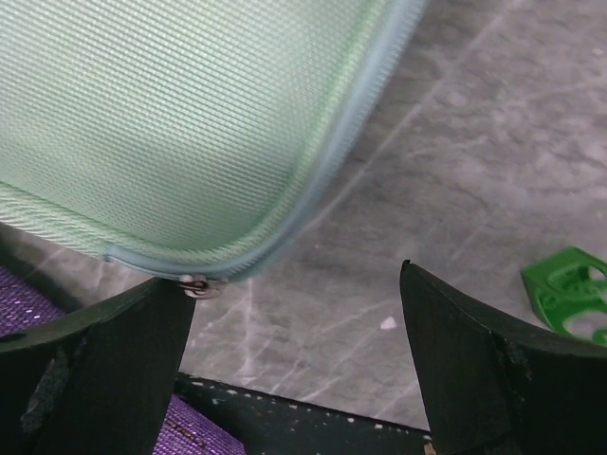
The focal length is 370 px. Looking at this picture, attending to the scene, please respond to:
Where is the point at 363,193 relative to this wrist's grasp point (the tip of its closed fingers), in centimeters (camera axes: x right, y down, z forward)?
(3.4, -3.6, 5.3)

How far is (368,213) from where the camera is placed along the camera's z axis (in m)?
0.206

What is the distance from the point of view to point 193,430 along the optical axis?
8.55 inches

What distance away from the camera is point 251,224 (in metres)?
0.106

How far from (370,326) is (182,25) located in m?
0.193

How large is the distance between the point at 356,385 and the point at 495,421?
0.184 meters

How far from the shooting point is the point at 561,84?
0.621 feet

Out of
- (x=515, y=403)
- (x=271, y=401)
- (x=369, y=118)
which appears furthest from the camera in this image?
(x=271, y=401)

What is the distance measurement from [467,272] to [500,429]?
0.528 ft

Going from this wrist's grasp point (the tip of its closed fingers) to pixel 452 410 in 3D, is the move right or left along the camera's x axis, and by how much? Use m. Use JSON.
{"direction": "right", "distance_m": 0.041}

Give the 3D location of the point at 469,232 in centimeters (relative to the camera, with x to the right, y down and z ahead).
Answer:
(9.1, 0.4, 21.3)

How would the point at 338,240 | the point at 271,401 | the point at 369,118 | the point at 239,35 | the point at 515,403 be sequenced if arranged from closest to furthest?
the point at 515,403
the point at 239,35
the point at 369,118
the point at 338,240
the point at 271,401

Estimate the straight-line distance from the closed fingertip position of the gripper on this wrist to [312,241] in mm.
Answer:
61

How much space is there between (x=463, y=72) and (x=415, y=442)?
0.243m

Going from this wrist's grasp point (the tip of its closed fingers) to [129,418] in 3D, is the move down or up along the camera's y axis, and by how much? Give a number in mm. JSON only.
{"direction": "down", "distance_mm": 31}

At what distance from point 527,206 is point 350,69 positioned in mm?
164

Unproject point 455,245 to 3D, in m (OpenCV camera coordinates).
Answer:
(0.084, 0.011, 0.215)

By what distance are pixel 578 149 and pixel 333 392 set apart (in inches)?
8.08

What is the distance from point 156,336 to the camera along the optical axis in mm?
111

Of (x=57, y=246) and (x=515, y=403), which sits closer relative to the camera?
(x=515, y=403)

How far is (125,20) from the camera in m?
0.083

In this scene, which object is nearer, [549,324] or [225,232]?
[225,232]

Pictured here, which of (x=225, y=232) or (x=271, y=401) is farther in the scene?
(x=271, y=401)

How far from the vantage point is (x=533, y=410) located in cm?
6.0

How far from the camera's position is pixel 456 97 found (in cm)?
18.8

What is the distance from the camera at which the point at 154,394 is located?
0.109 m

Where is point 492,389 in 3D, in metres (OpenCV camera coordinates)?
(0.036, 0.032, 0.073)
